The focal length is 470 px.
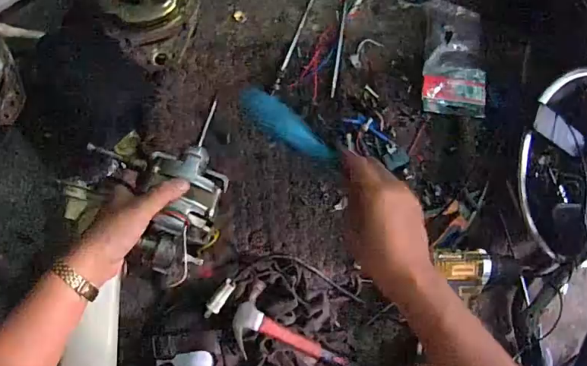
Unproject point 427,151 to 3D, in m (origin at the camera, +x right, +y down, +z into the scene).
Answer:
(0.188, -0.043, 0.639)

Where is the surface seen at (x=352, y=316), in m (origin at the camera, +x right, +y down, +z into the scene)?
(0.085, 0.186, 0.640)

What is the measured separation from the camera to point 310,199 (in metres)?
0.62

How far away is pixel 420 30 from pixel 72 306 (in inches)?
22.42

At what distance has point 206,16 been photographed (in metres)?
0.60

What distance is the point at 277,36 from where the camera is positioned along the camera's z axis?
61.0 centimetres

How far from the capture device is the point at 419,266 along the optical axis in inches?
15.52

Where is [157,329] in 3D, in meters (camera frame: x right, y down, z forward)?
(-0.173, 0.192, 0.571)

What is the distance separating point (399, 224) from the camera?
405mm

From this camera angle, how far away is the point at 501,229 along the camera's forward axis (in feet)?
2.21

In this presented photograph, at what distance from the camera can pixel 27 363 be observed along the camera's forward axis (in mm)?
322

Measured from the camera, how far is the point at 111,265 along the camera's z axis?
39.9cm

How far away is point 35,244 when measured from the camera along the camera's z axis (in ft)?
1.88
